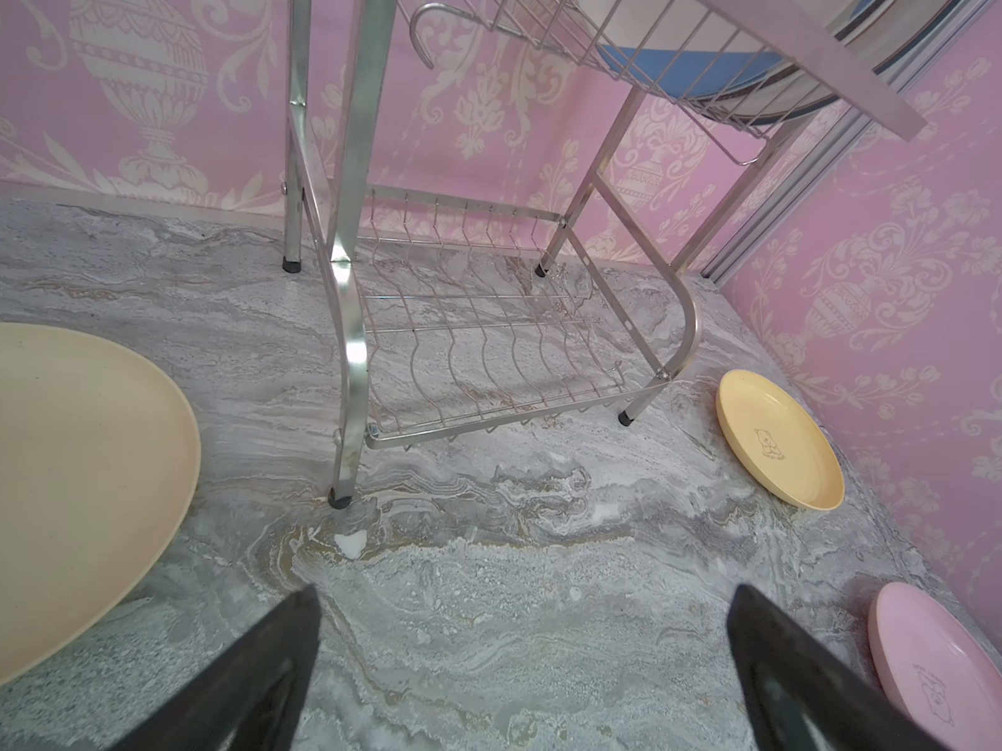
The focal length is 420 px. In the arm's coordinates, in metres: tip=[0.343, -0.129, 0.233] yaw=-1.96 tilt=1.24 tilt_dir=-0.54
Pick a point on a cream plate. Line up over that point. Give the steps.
Cream plate: at (44, 467)
Where the gripper would land: (357, 719)
Offset right in the image ≈ -0.202 m
Offset up in the image ≈ 0.101 m
Image right, in the arm's axes = (cos(yaw), sin(yaw)) = (cos(-1.96), sin(-1.96)) = (-0.379, -0.925)
Image up, in the arm's axes = (-sin(yaw), cos(yaw)) = (0.925, -0.379)
Move = offset right × image right + offset up × image up = -0.202 × (-0.379, -0.925) + 0.101 × (0.925, -0.379) = (0.170, 0.149) m
Target = tip + move = (0.343, -0.129) + (0.170, 0.149) = (0.513, 0.020) m
Length of the move = √(0.170² + 0.149²) = 0.226 m
Lined up already (within 0.02 m)? 0.226 ≥ 0.02, so no
